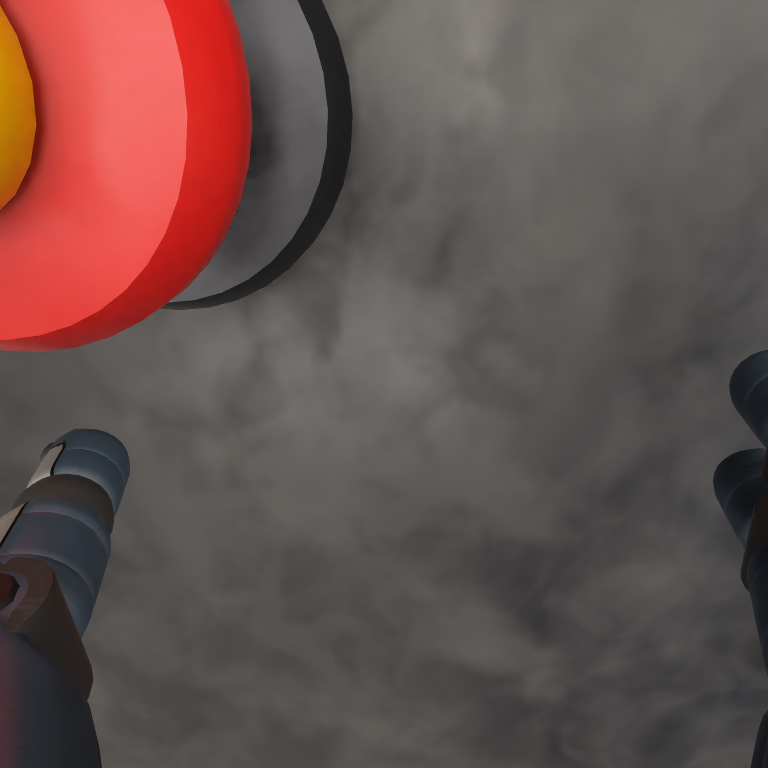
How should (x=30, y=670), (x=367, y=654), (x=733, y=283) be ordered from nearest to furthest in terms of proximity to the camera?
1. (x=30, y=670)
2. (x=733, y=283)
3. (x=367, y=654)

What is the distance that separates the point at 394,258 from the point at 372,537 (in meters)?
0.107

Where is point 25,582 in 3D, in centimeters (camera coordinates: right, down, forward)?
(-5.1, 2.8, 8.0)

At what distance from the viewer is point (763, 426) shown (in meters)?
0.100

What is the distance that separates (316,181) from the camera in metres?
0.150

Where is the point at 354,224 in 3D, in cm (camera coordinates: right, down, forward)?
(-0.9, -4.9, 17.2)

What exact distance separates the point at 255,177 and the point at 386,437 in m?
0.096

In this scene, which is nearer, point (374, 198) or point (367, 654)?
point (374, 198)

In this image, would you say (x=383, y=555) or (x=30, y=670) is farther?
(x=383, y=555)

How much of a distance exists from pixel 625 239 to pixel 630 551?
0.393 ft

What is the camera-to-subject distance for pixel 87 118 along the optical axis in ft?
0.259

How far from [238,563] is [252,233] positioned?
13.4 cm

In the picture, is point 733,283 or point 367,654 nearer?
point 733,283

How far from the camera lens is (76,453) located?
0.118 m

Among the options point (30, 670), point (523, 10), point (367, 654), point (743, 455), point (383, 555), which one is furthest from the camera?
point (367, 654)

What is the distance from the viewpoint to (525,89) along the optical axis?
0.514 feet

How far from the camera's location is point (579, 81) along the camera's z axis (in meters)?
0.156

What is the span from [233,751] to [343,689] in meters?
0.069

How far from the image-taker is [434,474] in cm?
20.6

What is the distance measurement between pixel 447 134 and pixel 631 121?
0.052 metres

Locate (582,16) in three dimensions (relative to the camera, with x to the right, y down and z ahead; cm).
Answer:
(5.3, -9.8, 15.0)

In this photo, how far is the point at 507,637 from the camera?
0.236 meters

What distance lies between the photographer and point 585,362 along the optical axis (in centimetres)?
18.8
